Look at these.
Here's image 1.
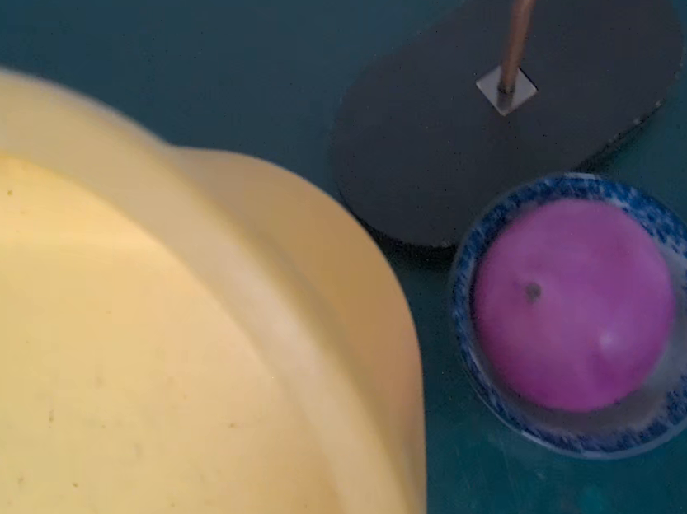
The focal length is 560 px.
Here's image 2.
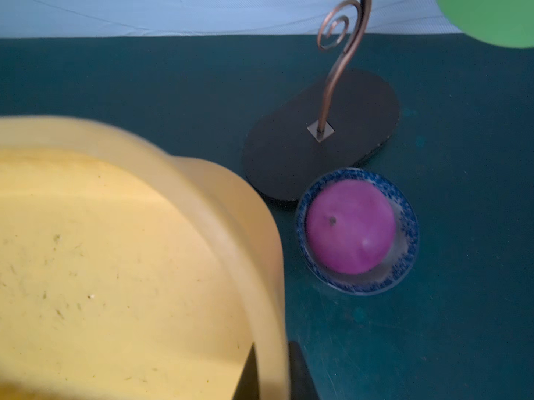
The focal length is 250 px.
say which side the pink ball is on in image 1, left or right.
right
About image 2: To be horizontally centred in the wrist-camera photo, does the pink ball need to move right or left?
left
